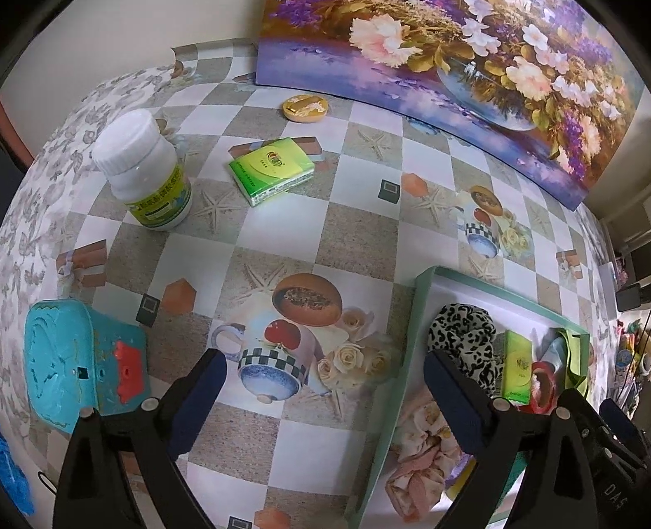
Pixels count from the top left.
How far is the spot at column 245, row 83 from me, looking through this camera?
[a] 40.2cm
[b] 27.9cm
b
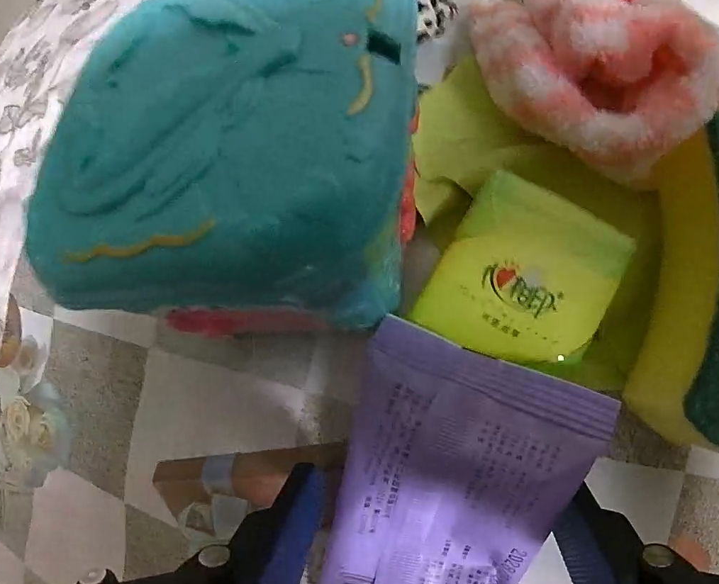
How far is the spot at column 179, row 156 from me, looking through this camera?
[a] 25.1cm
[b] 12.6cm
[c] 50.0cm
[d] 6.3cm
d
